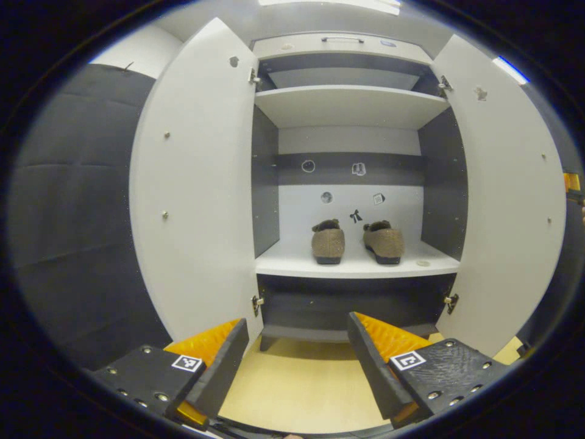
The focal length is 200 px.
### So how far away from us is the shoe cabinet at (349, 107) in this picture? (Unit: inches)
About 17.8 in.

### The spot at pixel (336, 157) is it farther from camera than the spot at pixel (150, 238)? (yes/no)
Yes.

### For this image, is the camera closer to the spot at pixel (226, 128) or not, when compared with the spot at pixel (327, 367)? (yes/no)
Yes.

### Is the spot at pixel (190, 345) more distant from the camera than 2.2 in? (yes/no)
Yes.

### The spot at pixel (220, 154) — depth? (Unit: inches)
About 11.0 in.

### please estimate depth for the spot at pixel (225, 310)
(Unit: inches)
About 11.4 in.

